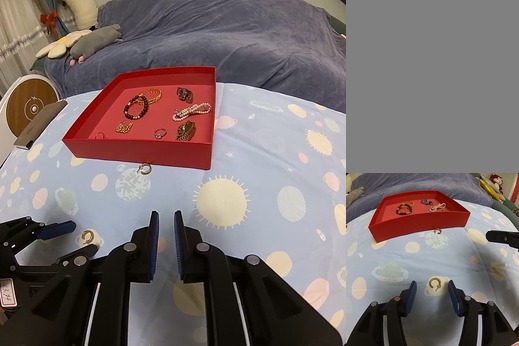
Guess how far the red tray at (138,155) is from the lens.
22.1 cm.

Guess how far the spot at pixel (169,155) is from the lens.
20.6 cm.

Guess how far the spot at pixel (78,133) is from the lens.
26.5 cm.

